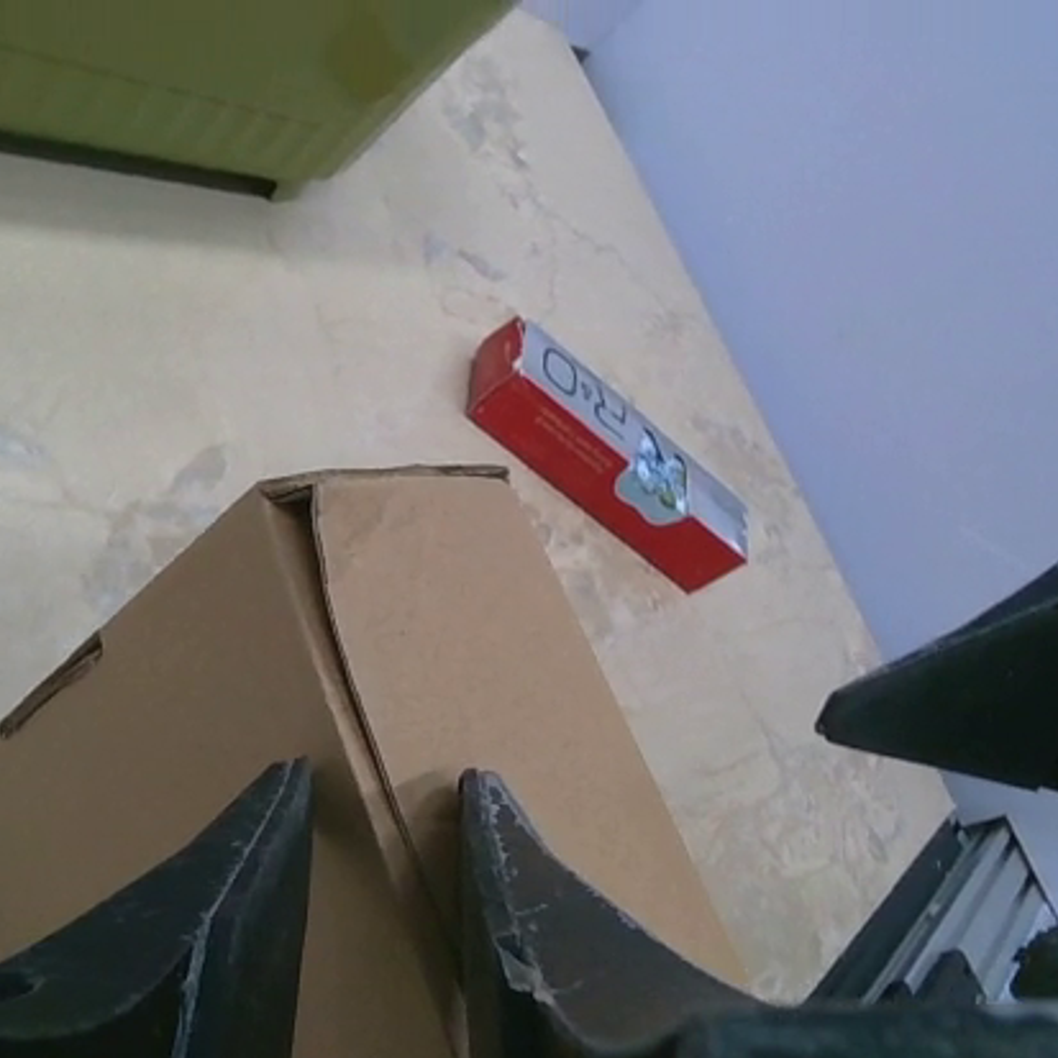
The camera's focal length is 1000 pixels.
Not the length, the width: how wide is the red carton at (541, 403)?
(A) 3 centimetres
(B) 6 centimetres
B
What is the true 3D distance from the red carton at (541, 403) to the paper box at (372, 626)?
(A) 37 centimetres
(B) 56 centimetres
A
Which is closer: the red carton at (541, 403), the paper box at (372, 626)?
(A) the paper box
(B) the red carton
A
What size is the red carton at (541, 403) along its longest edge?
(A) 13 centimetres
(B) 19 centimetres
B
